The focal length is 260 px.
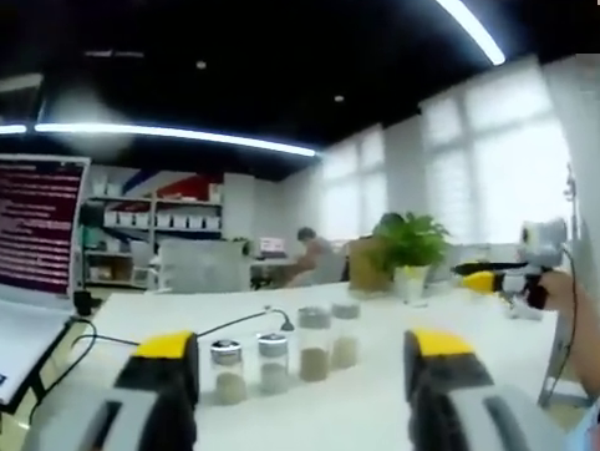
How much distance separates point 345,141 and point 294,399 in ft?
13.739

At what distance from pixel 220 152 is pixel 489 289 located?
540.3 cm

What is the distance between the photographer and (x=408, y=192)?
2993mm

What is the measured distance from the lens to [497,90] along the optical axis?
72.42 inches

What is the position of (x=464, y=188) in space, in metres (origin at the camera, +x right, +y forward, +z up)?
(1.735, 2.322, 0.378)

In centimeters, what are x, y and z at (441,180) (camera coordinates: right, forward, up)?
(158.3, 257.9, 50.3)

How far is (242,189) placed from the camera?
552.5 centimetres

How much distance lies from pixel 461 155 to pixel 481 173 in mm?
323

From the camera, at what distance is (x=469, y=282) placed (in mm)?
296

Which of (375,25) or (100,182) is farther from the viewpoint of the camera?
(100,182)

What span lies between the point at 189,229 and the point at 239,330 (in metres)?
4.600

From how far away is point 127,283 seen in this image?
13.342ft

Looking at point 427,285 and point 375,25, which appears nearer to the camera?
point 427,285

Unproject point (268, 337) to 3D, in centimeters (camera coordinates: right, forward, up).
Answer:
(-5.0, 38.1, -17.5)

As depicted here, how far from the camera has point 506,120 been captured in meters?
1.822

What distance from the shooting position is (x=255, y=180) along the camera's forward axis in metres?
5.721

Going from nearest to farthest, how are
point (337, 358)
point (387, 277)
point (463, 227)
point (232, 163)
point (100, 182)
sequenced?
point (337, 358)
point (387, 277)
point (463, 227)
point (100, 182)
point (232, 163)

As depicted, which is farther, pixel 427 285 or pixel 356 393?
pixel 427 285

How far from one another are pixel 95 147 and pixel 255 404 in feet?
18.488

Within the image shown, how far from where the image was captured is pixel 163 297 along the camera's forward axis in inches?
38.96

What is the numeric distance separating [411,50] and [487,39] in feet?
2.949

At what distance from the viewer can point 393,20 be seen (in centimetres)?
168.4

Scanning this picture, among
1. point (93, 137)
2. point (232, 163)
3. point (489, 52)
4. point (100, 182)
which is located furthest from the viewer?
point (232, 163)
